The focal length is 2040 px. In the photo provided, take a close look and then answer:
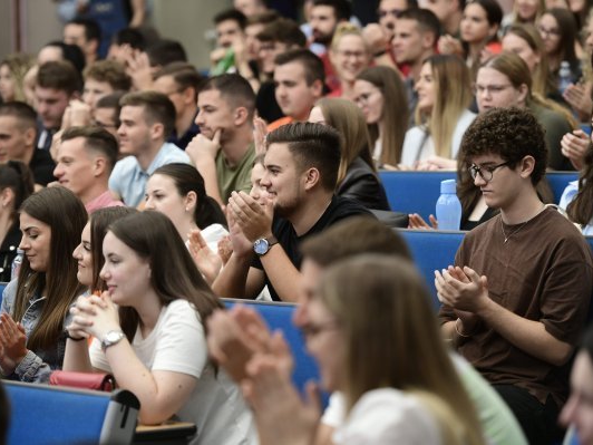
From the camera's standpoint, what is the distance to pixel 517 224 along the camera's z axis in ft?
21.3

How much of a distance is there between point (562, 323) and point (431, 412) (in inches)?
110

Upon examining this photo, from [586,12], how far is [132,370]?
8904 mm

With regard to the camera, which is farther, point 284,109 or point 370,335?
point 284,109

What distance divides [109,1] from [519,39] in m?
8.40

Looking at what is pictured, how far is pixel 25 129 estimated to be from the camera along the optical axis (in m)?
12.1

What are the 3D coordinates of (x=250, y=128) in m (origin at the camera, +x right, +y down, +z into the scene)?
(-0.25, -0.50, 10.98)

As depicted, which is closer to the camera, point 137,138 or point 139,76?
point 137,138

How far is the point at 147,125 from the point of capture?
11.0 meters

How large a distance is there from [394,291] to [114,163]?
7169mm

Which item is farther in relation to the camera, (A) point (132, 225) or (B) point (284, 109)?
(B) point (284, 109)

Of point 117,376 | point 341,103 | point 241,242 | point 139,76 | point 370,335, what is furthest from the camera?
point 139,76

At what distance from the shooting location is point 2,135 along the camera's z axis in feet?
39.6

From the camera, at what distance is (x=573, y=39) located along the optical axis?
42.6 feet

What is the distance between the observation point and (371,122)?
1145cm

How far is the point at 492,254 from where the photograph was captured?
6.53m

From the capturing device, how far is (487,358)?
253 inches

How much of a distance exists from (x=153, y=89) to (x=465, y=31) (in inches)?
87.3

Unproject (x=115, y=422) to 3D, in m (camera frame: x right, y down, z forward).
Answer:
(-0.46, 0.50, 5.14)

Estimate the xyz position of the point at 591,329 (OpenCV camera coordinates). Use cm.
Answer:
(50, 18, 349)

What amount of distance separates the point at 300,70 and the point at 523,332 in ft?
19.0

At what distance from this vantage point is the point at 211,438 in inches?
234

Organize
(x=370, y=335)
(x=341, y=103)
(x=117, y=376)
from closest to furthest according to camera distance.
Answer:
(x=370, y=335) < (x=117, y=376) < (x=341, y=103)
